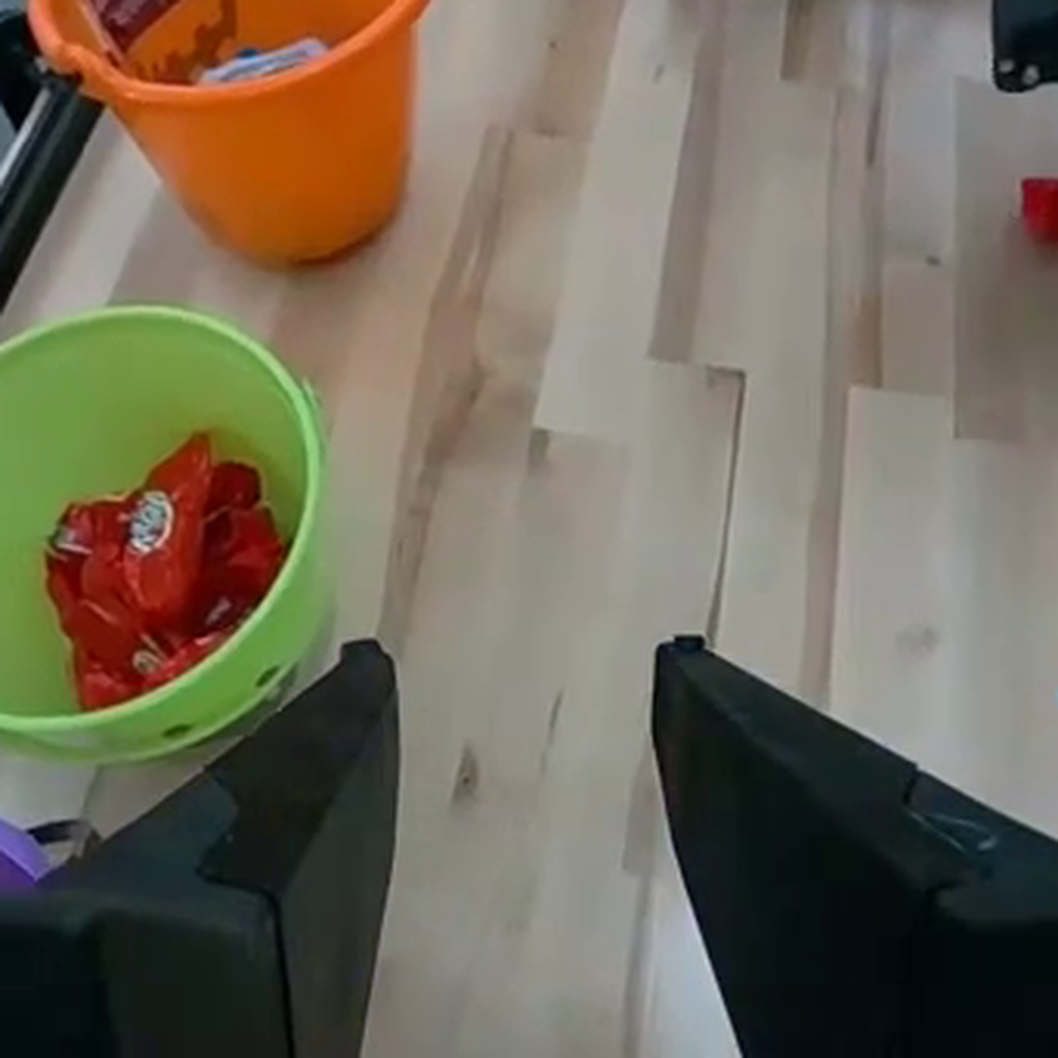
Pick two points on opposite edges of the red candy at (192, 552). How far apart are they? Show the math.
Physical size ≈ 8.7 cm
Edges: (63, 625), (265, 511)
Apparent size = sqrt((265 - 63)^2 + (625 - 511)^2) = 232 px
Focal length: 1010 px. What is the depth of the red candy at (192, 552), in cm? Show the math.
Depth = focal length * physical size / apparent size = 1010 * 8.7 / 232 = 37.9 cm
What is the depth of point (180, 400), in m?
0.375
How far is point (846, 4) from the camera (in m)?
0.535
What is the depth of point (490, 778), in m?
0.375
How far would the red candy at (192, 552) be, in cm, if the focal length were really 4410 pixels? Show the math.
Depth = focal length * physical size / apparent size = 4410 * 8.7 / 232 = 165.4 cm
